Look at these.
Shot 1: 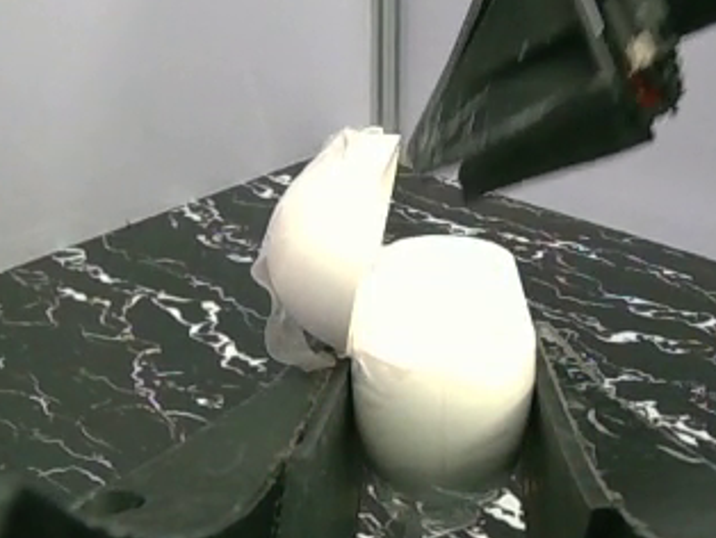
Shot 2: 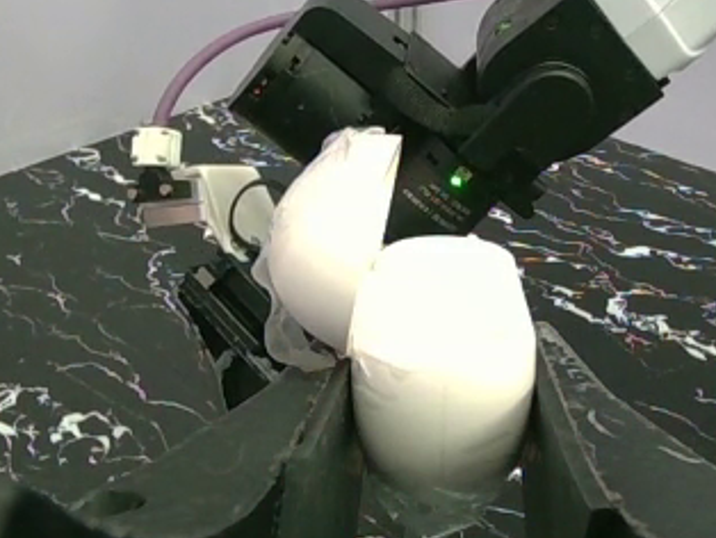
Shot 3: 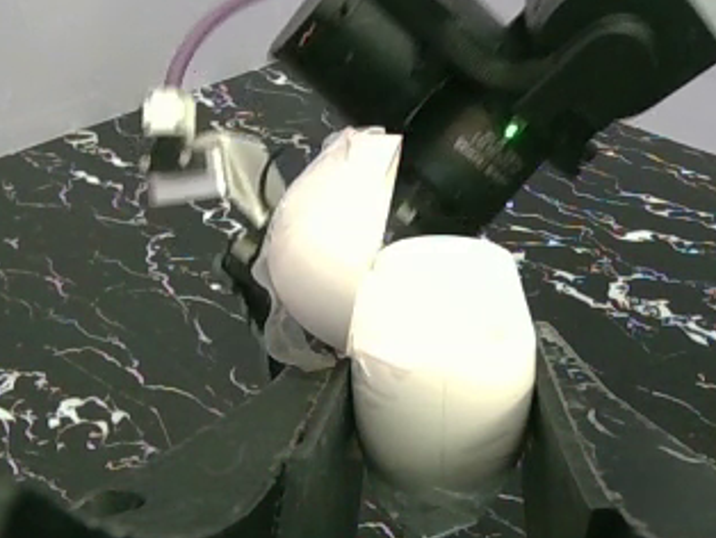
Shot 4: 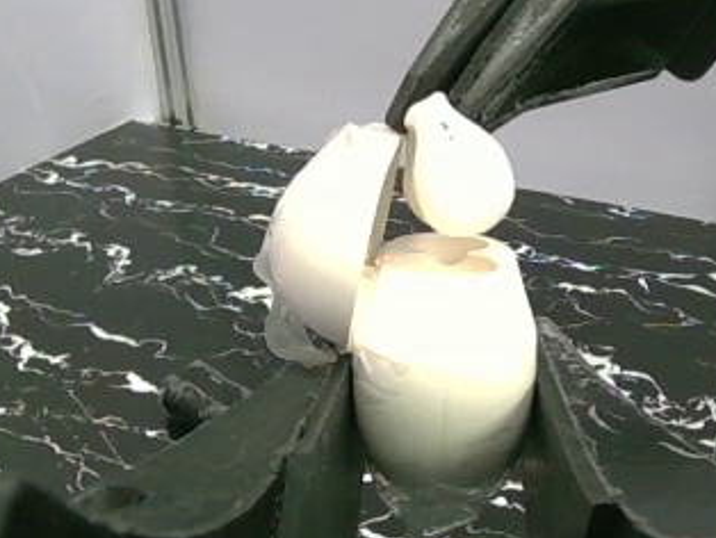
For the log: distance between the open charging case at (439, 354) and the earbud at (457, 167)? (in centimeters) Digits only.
4.0
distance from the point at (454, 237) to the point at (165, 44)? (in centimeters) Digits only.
97.2
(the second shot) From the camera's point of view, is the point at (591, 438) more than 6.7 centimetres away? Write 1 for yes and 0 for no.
1
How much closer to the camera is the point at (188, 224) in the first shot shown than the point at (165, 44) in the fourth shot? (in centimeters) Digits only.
15.2
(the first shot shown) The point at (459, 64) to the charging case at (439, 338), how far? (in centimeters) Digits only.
20.9
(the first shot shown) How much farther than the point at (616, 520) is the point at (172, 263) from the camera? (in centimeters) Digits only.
73.7
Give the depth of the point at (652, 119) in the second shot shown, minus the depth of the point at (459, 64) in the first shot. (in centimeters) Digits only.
58.1
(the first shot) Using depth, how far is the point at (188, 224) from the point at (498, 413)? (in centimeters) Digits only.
79.8
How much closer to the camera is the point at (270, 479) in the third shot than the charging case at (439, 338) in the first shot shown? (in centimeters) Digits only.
3.1
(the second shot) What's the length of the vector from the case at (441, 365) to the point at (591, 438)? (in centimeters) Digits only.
2.3
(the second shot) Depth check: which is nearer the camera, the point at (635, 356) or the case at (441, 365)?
case at (441, 365)
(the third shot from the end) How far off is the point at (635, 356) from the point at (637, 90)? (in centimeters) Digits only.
28.9
